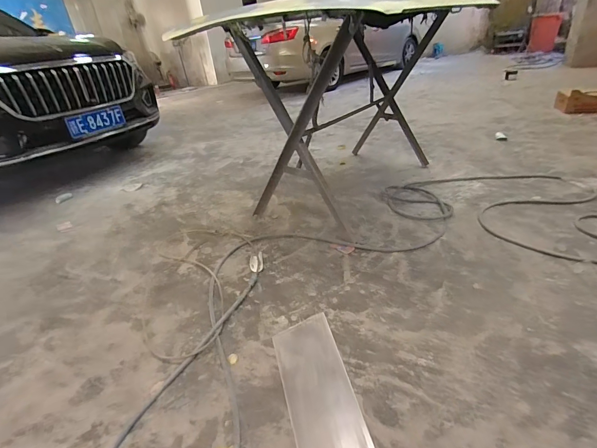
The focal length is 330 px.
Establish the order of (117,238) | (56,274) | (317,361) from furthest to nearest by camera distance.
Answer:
(117,238), (56,274), (317,361)

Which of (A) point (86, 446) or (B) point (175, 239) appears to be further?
(B) point (175, 239)

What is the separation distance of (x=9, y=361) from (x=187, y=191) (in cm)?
133.3

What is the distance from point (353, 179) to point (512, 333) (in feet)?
4.350

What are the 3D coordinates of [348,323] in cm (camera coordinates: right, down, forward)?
(17.6, 34.2, 115.4)

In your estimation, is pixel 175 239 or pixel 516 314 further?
pixel 175 239

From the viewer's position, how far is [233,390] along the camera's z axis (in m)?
0.983

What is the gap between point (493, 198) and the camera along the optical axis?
67.86 inches

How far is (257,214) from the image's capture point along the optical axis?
5.924 ft

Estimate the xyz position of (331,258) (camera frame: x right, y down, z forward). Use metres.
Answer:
(0.147, 0.152, 1.464)

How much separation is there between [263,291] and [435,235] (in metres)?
0.829

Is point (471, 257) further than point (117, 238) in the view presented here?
No

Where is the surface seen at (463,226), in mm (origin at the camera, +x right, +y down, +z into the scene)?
(800, 10, 1569)

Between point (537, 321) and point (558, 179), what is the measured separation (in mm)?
1271

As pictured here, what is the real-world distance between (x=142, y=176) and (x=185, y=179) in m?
0.402

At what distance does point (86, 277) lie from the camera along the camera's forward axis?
1538 millimetres

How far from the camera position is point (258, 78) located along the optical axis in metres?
1.431

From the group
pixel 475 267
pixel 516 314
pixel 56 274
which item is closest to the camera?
pixel 516 314

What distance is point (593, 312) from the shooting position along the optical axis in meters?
1.099

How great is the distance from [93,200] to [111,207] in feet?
0.751

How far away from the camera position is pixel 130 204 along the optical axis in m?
2.192

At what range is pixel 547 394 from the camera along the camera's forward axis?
87.0 cm

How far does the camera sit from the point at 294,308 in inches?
48.98
